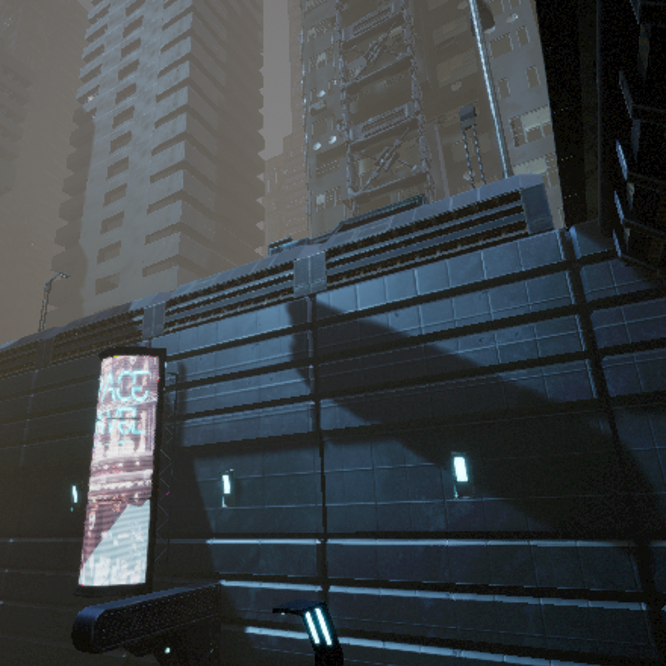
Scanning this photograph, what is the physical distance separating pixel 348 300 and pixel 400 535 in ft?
18.2

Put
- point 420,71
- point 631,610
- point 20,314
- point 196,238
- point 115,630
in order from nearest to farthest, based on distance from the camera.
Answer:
point 631,610, point 115,630, point 420,71, point 196,238, point 20,314

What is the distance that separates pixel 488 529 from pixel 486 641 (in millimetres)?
1907

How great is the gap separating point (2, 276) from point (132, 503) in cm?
8055

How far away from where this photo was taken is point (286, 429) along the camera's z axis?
12.0 meters

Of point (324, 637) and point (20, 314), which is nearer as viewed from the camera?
point (324, 637)

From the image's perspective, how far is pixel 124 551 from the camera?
13227 mm

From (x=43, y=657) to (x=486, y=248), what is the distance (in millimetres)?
16688

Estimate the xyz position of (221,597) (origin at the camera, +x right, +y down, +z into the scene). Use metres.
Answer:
(-2.72, 6.42, 11.47)

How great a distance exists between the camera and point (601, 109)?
6803 mm

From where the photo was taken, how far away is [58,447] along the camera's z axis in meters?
15.8

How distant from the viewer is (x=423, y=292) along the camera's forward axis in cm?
1133

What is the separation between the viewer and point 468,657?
350 inches

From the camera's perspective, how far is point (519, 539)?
9.24 metres

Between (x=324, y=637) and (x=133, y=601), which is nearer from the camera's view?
(x=324, y=637)

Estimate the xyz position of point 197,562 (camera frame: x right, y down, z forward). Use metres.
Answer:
(-3.48, 5.87, 12.05)

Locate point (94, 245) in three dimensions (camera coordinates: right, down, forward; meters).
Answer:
(-21.82, -7.90, 42.97)

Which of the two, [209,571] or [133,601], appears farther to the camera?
[209,571]

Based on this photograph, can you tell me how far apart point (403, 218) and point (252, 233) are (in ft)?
121

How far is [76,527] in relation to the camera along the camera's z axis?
14667 mm

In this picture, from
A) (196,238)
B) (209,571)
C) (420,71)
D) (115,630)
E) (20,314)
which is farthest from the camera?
(20,314)

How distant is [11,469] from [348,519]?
13637mm

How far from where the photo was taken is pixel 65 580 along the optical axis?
14.0 m
